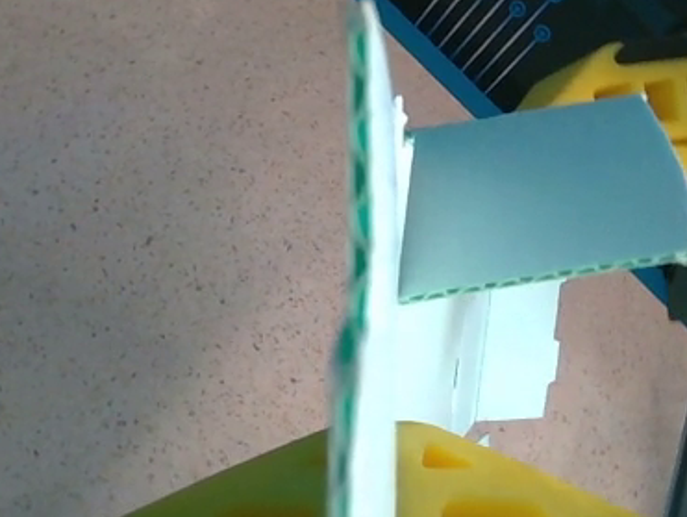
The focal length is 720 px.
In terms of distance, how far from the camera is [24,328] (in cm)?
40.1

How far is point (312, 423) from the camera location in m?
0.462

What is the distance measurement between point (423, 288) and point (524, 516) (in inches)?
1.38

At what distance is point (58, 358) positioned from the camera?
1.321 ft

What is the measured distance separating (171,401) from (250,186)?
179mm

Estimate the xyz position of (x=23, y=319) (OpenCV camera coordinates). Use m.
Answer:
(-0.174, 0.033, 0.403)

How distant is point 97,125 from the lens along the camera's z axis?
49.5 cm

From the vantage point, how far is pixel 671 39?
0.566 feet

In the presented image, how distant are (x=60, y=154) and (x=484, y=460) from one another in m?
0.446

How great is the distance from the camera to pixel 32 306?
40.9cm

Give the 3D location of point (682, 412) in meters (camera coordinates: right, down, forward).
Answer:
(0.310, 0.140, 0.659)

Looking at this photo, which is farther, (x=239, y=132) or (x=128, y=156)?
(x=239, y=132)

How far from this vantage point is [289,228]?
1.756 ft

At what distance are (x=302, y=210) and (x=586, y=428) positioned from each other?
0.938 ft

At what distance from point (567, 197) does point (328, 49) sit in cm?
60.9

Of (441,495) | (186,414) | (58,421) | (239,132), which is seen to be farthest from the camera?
(239,132)

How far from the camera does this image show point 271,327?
48.3cm

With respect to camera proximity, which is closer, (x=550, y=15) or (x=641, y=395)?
(x=641, y=395)

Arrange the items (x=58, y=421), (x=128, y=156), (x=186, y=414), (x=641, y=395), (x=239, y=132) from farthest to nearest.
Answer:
(x=641, y=395) > (x=239, y=132) > (x=128, y=156) > (x=186, y=414) > (x=58, y=421)

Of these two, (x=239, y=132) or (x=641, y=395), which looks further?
(x=641, y=395)

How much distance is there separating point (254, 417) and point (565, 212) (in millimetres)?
370

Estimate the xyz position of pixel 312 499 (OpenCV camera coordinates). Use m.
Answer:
(-0.003, 0.023, 0.073)

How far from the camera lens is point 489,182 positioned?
10.7 cm
